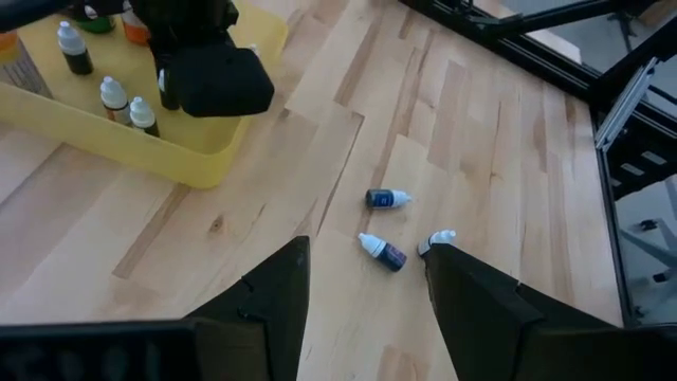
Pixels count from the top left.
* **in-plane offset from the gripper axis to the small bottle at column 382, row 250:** Right 0.027 m, down 0.101 m.
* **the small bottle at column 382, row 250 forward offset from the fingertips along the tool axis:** 0.183 m.
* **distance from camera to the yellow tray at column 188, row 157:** 0.255 m.
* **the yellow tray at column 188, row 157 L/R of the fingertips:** Left.
